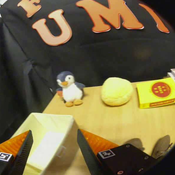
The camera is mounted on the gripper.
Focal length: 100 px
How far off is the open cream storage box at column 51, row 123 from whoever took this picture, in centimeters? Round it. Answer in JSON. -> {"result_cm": 34}
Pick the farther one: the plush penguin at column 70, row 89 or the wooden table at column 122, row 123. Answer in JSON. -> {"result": "plush penguin"}
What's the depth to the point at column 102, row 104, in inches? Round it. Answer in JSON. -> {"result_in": 22}
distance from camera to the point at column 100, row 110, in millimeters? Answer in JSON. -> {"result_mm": 508}
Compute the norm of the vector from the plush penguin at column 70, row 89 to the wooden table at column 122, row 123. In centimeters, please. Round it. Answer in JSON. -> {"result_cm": 35}
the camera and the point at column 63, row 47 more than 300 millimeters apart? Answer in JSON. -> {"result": true}
